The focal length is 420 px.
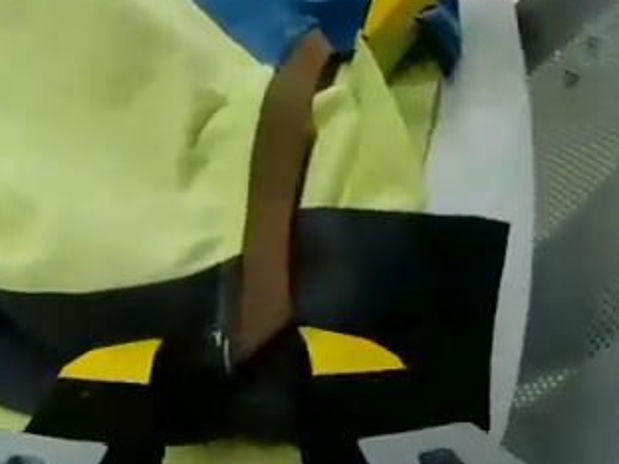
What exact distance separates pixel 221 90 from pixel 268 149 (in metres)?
0.04

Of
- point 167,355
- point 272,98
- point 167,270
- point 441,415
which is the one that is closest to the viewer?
point 441,415

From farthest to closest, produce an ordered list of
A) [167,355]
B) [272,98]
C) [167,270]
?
[272,98] > [167,270] > [167,355]

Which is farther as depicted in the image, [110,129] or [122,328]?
[110,129]

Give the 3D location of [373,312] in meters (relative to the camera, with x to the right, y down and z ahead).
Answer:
(0.022, 0.027, 0.139)

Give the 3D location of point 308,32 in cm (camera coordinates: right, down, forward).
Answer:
(0.2, -9.7, 19.1)

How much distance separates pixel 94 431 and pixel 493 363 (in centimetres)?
13.1

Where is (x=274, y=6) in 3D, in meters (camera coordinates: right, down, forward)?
(-0.016, -0.117, 0.198)

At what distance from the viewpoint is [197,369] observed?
123mm

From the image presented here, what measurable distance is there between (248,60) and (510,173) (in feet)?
0.43

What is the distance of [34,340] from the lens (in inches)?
4.75

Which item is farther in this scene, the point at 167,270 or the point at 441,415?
the point at 167,270

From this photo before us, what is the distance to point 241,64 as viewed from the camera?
0.595 ft

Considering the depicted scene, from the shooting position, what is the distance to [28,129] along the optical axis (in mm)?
136

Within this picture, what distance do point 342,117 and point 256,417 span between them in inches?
4.79

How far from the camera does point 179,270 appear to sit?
0.462 ft

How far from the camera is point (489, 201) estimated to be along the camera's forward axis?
0.17 metres

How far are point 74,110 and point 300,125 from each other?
95 mm

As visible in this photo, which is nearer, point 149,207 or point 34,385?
point 34,385

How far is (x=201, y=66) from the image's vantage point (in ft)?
0.55

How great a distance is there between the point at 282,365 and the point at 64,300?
7.2 cm

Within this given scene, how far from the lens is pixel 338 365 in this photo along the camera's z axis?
0.10 meters

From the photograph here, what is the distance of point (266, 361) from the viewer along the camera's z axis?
0.422 feet
